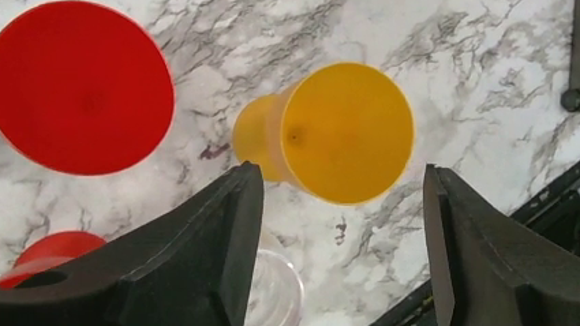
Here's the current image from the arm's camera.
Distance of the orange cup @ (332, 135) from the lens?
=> 15.4 in
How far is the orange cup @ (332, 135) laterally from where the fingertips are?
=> 0.7 in to the left
